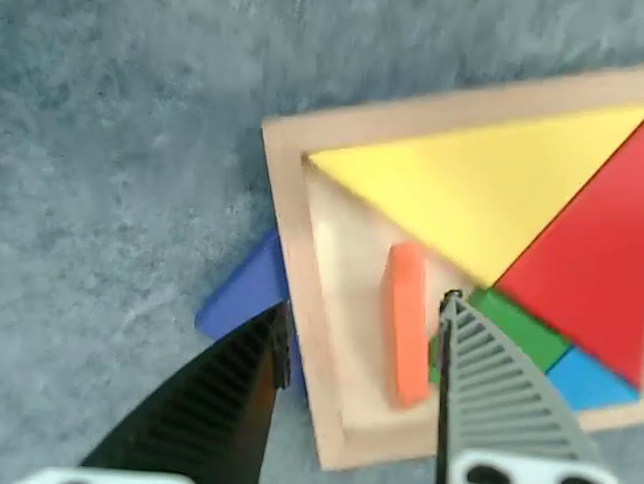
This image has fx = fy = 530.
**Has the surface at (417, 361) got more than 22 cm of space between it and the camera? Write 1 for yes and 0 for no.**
0

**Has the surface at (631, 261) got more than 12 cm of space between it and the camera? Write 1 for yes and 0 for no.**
1

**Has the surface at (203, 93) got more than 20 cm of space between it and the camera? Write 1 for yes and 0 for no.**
0

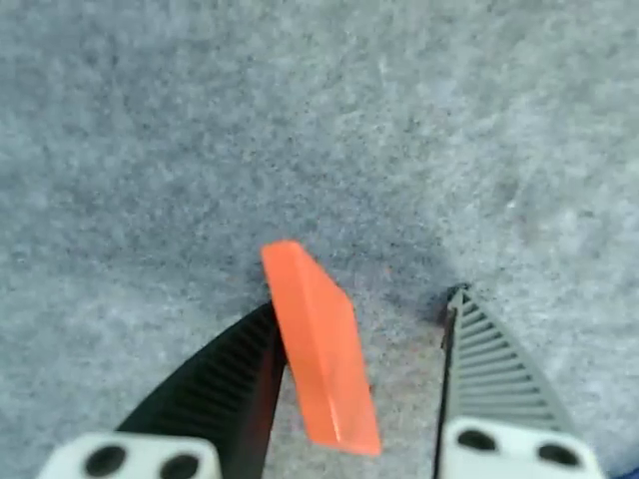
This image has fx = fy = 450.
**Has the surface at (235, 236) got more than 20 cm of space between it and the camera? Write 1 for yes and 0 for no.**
0

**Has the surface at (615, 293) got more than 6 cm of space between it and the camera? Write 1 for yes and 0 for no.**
1

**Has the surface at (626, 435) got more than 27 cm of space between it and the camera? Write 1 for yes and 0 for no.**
0

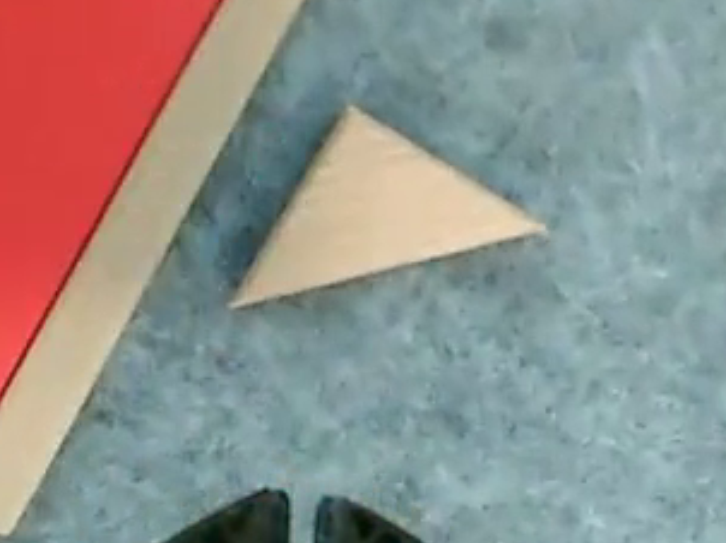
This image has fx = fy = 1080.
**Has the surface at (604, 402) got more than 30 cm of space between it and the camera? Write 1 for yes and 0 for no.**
0

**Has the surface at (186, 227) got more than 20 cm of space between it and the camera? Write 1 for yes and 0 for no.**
0

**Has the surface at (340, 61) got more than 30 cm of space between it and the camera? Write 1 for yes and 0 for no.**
0

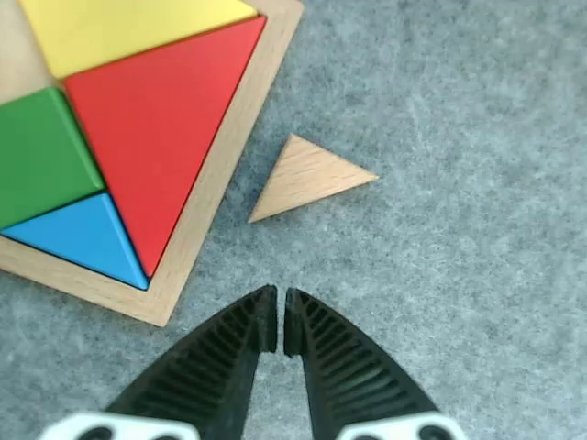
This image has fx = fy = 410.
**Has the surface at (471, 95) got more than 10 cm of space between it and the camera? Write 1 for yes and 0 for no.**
1

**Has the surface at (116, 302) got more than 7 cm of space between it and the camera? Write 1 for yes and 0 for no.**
1

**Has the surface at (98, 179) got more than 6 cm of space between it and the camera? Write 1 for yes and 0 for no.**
1

